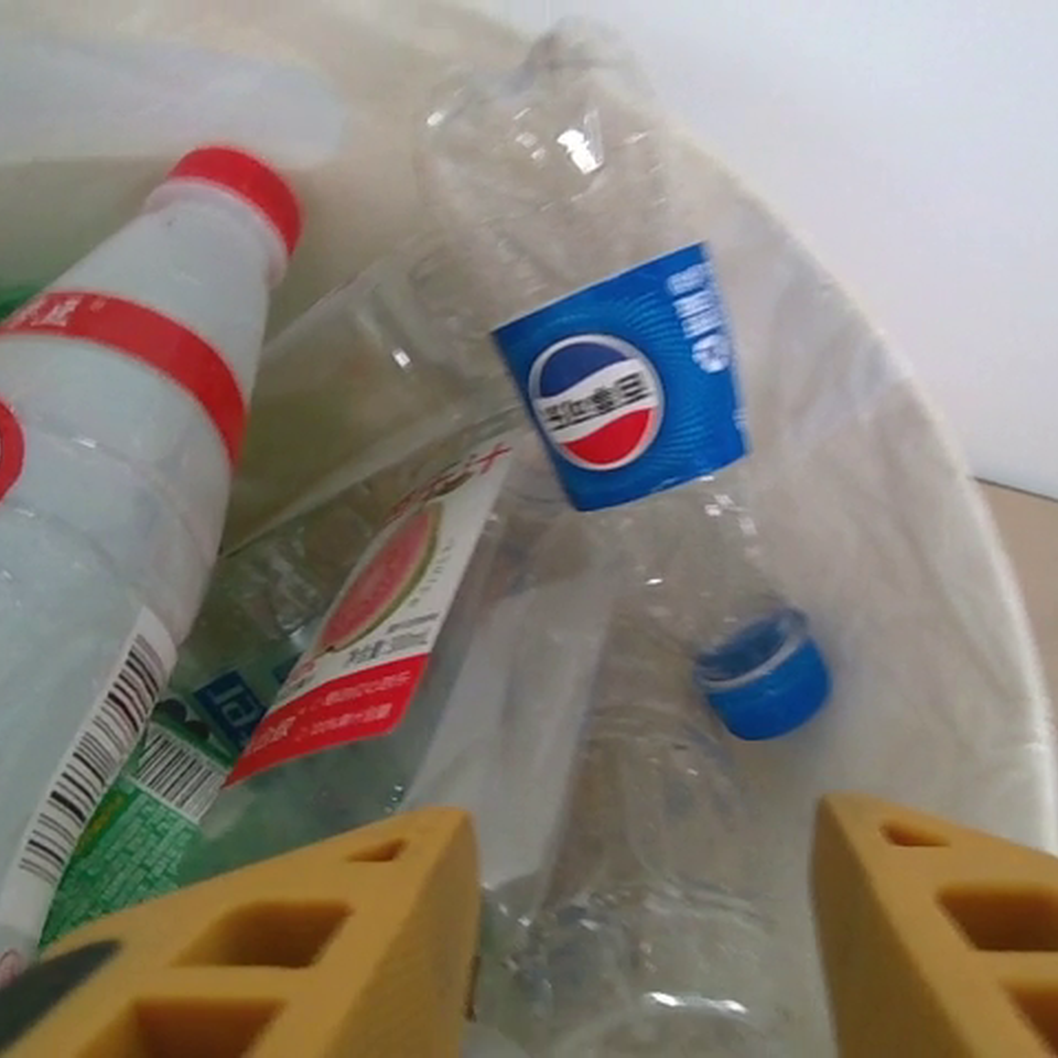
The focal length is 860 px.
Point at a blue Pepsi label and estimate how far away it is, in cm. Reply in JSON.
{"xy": [618, 397], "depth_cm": 16.4}
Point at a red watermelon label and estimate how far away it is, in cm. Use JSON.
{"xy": [364, 640], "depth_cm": 16.9}
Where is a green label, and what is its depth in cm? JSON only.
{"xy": [122, 849], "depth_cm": 17.6}
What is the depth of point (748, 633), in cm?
20.5
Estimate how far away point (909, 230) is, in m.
0.473
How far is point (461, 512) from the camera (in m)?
0.189
